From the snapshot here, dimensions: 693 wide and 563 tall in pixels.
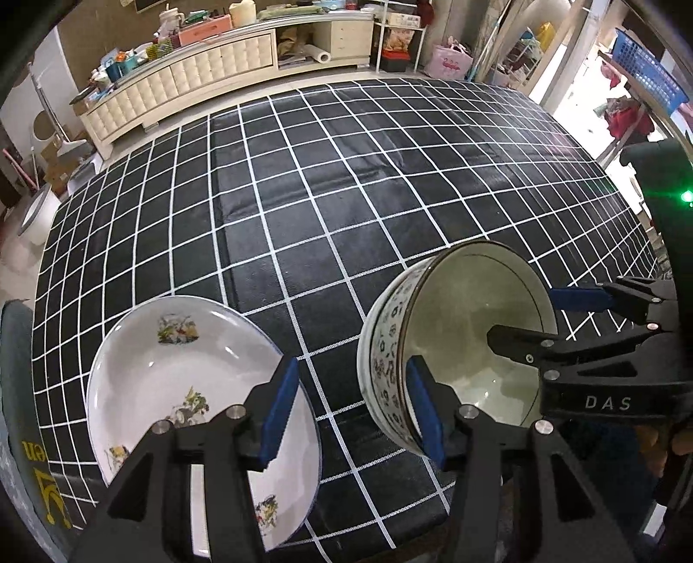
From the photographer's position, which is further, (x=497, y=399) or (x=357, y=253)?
(x=357, y=253)

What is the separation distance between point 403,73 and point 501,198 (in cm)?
167.1

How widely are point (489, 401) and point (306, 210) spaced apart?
21.9cm

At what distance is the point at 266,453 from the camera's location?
6.7cm

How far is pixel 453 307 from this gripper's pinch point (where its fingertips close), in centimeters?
6.6

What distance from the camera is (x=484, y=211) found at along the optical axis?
260 millimetres

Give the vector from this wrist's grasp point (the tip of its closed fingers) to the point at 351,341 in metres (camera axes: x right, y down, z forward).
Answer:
(0.001, 0.003, 0.068)

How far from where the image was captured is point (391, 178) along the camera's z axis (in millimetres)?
266

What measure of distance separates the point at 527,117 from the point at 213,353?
2.277ft

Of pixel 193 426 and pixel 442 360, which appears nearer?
pixel 193 426

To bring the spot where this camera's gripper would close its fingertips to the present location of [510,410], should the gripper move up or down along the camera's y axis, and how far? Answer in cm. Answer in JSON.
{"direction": "down", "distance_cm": 3.6}

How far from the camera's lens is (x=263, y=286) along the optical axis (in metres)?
0.211

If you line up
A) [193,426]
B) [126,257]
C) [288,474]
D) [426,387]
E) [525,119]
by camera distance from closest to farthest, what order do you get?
[193,426]
[426,387]
[288,474]
[126,257]
[525,119]

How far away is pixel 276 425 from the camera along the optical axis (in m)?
0.081

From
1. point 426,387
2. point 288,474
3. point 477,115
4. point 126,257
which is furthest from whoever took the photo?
point 477,115

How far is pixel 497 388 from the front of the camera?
137 millimetres

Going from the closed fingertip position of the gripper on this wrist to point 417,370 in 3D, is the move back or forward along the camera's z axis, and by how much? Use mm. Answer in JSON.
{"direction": "back", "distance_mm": 26}

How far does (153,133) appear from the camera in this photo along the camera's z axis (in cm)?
96.1

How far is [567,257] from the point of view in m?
0.249

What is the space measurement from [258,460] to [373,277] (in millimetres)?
174

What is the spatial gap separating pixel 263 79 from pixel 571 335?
1690 mm

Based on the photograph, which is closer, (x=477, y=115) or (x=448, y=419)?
(x=448, y=419)

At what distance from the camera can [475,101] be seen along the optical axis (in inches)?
15.08

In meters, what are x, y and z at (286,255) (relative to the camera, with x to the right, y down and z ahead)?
(-0.055, -0.031, 0.223)

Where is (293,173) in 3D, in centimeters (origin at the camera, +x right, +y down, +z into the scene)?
(-6.1, -12.7, 26.2)

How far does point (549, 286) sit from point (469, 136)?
24.7 cm

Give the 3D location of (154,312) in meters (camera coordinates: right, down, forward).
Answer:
(-0.136, 0.015, 0.147)
